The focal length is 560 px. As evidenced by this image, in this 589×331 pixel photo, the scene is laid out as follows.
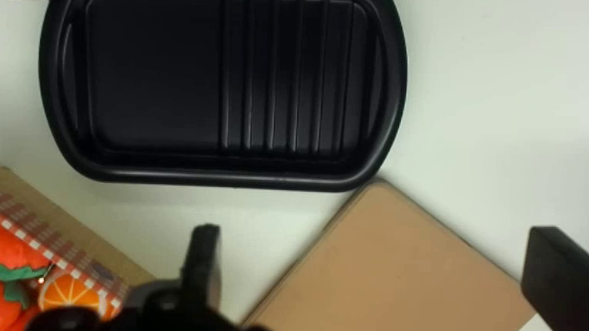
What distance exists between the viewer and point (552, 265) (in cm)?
14.6

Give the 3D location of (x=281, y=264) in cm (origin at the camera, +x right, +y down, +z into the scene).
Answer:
(-1.1, 8.1, 46.1)

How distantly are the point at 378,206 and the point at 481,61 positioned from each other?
5.12 inches

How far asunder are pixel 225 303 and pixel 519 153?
0.858 feet

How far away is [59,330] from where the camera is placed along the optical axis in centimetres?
10.0

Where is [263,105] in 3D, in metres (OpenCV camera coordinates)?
(-0.024, -0.045, 0.427)

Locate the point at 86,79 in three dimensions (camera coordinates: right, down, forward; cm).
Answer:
(-15.6, -6.4, 41.6)

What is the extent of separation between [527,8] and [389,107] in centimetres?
11.8

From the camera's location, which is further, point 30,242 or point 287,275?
point 287,275

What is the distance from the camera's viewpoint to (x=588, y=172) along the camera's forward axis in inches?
17.57

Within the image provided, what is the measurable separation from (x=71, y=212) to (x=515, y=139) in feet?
1.150

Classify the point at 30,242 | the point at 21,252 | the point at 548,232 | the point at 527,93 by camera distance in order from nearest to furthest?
the point at 548,232 < the point at 30,242 < the point at 21,252 < the point at 527,93

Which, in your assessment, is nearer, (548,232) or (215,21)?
(548,232)

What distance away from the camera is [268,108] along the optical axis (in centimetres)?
42.7

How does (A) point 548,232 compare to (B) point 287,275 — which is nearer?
(A) point 548,232

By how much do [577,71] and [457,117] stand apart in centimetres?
8.9

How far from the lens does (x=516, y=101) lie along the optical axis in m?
0.430

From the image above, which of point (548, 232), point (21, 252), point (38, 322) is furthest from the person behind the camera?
point (21, 252)

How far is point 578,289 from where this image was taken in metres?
0.134

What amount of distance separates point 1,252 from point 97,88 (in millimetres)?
138

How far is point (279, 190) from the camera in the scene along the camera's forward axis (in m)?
0.446

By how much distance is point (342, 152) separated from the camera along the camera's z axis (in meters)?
0.435

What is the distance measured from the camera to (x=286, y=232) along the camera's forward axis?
0.454 metres
